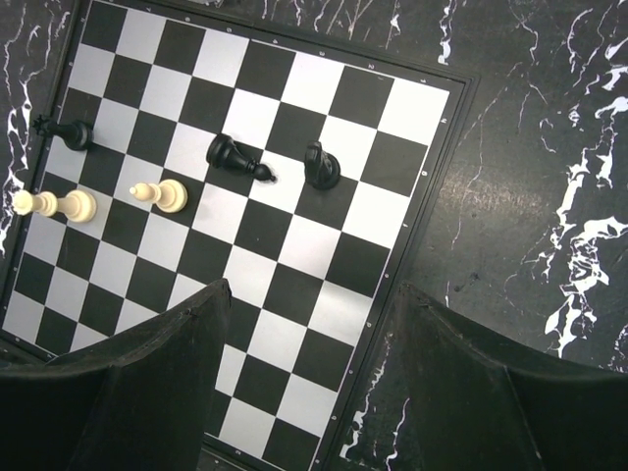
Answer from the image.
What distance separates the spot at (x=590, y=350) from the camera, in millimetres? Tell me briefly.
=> Somewhere near 248mm.
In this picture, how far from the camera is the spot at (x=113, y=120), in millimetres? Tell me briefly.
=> 299mm from the camera.
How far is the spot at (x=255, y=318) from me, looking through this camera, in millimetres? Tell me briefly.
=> Close to 277mm.
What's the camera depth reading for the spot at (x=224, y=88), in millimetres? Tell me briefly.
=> Estimated at 277mm.
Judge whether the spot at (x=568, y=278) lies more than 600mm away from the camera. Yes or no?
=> no
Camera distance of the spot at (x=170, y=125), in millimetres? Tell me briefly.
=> That's 287mm.
